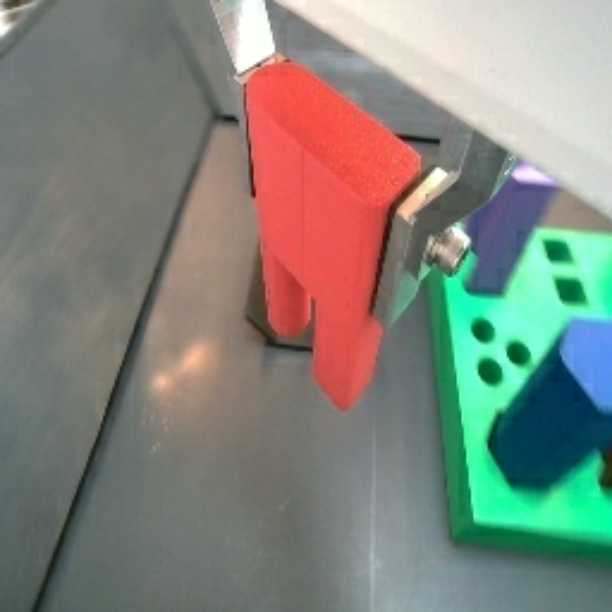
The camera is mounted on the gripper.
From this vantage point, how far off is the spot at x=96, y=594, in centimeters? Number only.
28.6
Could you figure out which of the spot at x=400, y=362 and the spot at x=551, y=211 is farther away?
spot at x=551, y=211
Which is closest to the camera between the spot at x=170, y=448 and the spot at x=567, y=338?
spot at x=567, y=338
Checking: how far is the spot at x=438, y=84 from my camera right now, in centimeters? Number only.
7.1
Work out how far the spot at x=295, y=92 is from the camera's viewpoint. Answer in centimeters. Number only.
13.0
